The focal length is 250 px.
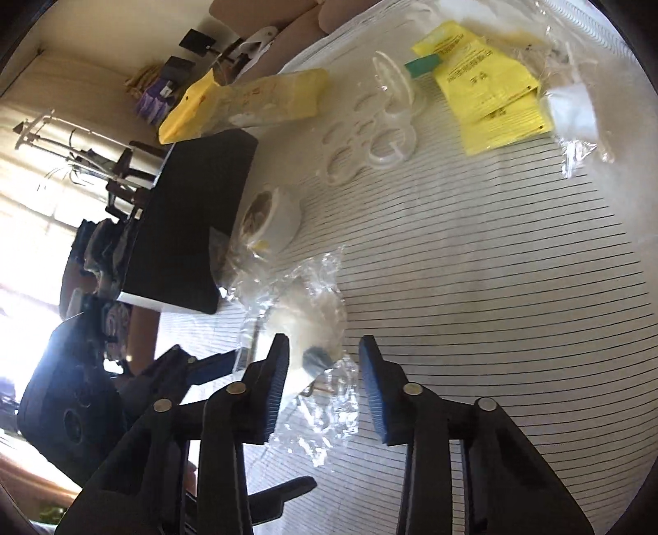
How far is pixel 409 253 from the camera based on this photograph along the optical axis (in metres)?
0.134

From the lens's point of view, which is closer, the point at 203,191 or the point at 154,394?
the point at 154,394

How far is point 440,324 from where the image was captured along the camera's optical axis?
111 millimetres

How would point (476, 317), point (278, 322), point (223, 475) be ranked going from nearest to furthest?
point (223, 475) < point (476, 317) < point (278, 322)

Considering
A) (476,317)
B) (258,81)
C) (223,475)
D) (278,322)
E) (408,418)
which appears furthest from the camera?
(258,81)

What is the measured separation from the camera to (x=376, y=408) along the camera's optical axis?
77mm

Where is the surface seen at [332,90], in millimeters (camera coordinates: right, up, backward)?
(11, 215, -244)

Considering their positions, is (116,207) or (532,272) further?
(116,207)

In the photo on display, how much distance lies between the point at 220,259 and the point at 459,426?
281 mm

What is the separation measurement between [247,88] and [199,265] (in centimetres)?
23.4

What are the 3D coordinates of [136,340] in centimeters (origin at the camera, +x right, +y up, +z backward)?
(-73.1, -26.6, -76.7)

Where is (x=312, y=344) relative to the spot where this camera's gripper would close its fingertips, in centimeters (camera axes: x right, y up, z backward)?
(-0.7, -0.2, -0.3)

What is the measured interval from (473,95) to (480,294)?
0.113 metres

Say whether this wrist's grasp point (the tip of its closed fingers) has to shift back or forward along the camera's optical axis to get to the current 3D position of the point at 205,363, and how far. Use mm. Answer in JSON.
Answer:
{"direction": "forward", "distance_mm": 32}

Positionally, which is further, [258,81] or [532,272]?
[258,81]

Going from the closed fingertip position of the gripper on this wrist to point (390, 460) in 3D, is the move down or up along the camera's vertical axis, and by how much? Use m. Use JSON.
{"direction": "down", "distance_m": 0.063}

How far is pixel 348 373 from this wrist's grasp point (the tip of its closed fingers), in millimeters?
27

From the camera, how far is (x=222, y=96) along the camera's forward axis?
0.849 feet

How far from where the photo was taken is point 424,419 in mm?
62

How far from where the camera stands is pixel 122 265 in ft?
2.849

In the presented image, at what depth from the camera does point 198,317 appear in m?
0.319

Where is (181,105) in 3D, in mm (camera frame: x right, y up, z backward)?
(-189, 221, -242)

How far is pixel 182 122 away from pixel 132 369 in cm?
95.0

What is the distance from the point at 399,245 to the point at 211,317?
0.798 feet

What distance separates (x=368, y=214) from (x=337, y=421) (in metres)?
0.132

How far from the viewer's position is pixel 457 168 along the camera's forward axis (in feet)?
0.403

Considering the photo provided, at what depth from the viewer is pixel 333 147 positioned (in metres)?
0.208
